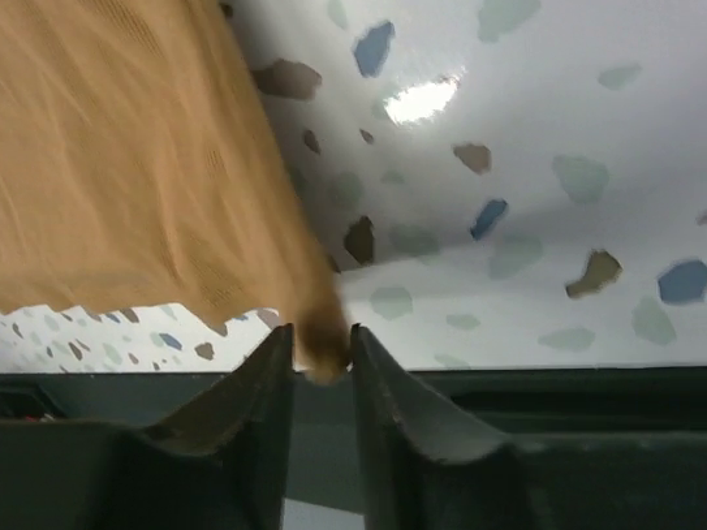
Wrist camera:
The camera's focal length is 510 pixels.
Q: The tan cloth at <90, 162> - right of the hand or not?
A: No
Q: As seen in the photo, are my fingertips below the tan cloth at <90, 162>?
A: Yes
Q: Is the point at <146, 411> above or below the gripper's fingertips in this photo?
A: Below
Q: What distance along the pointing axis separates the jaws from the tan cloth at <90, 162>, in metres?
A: 0.090 m
